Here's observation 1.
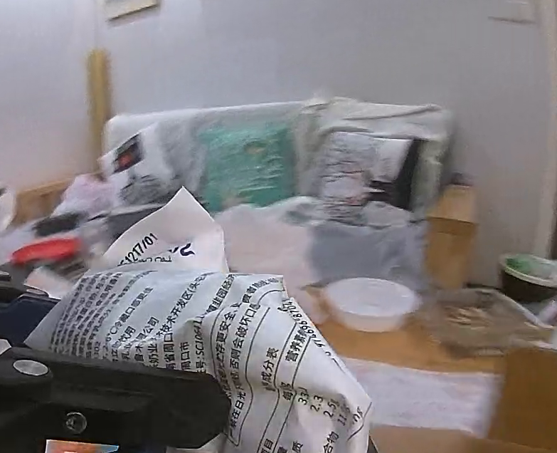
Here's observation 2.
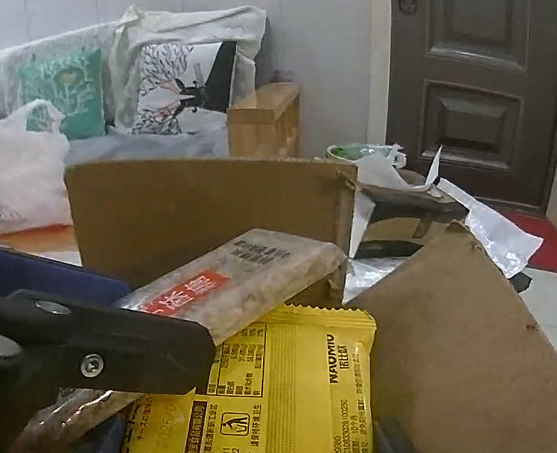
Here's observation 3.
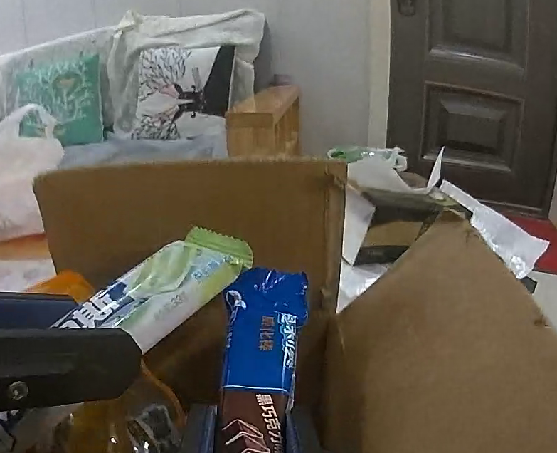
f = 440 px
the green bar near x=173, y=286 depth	0.13 m
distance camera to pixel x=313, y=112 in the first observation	1.83 m
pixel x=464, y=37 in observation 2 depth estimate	1.77 m
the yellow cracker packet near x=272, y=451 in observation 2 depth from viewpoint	0.10 m
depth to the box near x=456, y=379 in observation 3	0.11 m
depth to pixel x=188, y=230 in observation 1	0.13 m
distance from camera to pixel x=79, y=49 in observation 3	1.61 m
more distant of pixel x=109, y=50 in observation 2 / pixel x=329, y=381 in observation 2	Pixel x=109, y=50 in observation 2
